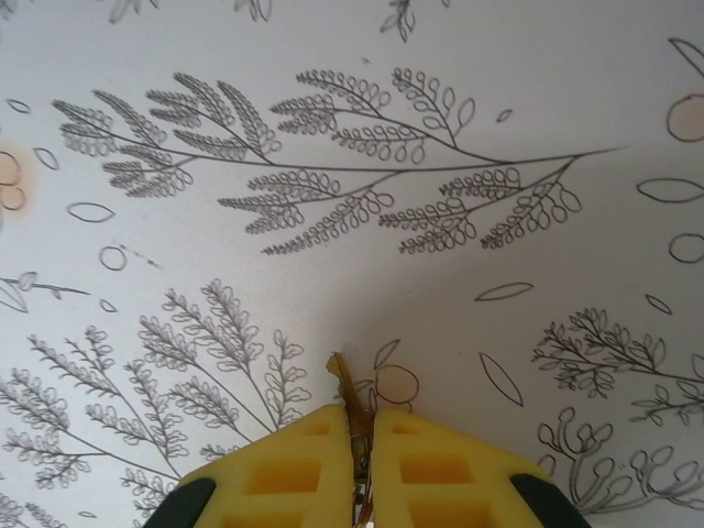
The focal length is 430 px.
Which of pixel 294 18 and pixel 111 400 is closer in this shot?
pixel 294 18

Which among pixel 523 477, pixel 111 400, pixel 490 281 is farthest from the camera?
pixel 111 400

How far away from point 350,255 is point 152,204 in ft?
0.15

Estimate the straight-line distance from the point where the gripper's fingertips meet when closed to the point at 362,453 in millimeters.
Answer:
6

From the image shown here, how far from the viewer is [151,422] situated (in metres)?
0.10

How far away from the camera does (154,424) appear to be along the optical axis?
104 mm

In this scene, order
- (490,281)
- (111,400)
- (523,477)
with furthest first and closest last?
(111,400), (490,281), (523,477)

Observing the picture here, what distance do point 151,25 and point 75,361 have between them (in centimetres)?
7.9

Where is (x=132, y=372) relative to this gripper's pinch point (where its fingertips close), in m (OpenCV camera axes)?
(-0.054, -0.010, 0.008)

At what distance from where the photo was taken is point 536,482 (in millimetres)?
61

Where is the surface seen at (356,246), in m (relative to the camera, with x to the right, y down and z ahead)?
(0.000, -0.003, 0.087)

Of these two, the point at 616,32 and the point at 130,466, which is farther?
the point at 130,466

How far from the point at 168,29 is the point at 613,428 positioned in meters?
0.12

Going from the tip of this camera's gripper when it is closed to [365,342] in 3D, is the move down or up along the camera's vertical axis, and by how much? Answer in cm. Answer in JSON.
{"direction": "up", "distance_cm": 1.9}

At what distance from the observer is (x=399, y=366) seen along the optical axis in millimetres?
91

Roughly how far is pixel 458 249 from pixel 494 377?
0.091 feet

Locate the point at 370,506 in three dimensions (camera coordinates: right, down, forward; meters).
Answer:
(0.003, 0.054, 0.095)

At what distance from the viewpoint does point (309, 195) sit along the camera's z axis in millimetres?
86

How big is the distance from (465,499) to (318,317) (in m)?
0.04

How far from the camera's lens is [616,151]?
0.248 ft

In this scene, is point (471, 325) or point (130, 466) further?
point (130, 466)

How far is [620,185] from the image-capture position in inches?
3.02

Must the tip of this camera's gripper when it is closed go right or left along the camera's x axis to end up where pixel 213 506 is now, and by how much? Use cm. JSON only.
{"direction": "left", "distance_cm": 2.0}

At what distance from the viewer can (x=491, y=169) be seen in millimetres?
80

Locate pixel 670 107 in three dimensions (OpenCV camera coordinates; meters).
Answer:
(0.054, -0.027, 0.073)

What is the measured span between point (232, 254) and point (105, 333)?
0.04m

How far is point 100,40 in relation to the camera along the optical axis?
0.284ft
